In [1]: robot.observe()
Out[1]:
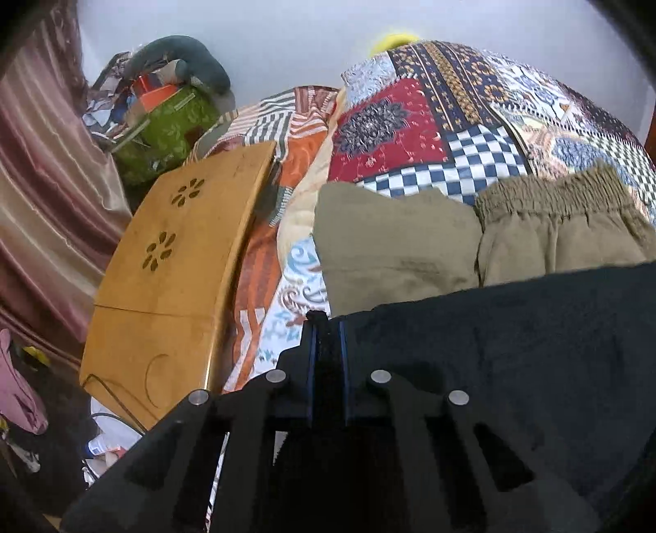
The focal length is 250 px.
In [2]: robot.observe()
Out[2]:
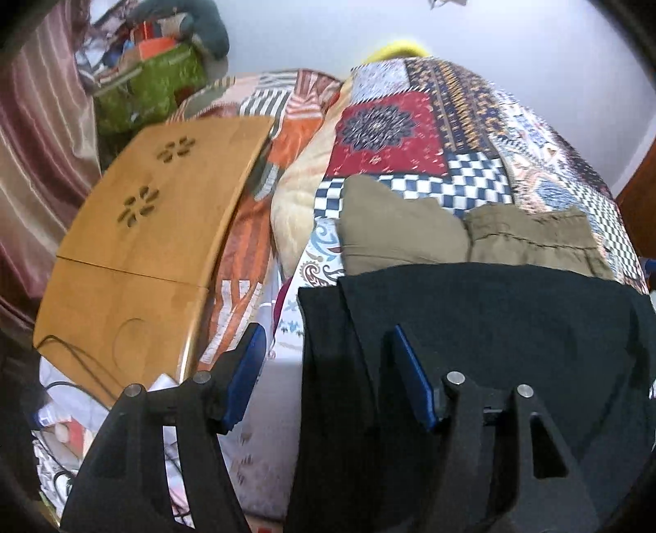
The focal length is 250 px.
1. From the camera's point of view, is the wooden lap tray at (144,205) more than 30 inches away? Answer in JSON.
{"answer": false}
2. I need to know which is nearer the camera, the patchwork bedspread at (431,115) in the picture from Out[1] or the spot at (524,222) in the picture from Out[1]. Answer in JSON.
{"answer": "spot at (524,222) in the picture from Out[1]"}
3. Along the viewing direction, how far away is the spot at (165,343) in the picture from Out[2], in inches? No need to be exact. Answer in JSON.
{"answer_in": 8}
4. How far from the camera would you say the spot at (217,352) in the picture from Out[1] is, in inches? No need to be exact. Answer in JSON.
{"answer_in": 9}
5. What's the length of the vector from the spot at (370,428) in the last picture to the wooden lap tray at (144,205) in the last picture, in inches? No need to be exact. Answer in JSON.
{"answer_in": 15}
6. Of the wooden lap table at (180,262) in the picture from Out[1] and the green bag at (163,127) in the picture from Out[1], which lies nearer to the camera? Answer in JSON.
{"answer": "wooden lap table"}
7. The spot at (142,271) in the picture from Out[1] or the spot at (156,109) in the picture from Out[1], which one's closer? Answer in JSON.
{"answer": "spot at (142,271) in the picture from Out[1]"}
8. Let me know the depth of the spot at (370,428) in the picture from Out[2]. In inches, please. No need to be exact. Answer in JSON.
{"answer_in": 4}
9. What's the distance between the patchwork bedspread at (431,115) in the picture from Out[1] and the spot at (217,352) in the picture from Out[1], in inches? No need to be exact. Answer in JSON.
{"answer_in": 15}
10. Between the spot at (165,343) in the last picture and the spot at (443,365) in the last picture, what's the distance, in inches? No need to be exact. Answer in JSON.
{"answer_in": 10}
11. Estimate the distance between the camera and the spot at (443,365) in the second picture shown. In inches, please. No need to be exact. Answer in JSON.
{"answer_in": 3}
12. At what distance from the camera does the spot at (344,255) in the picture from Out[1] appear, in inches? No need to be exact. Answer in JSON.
{"answer_in": 6}
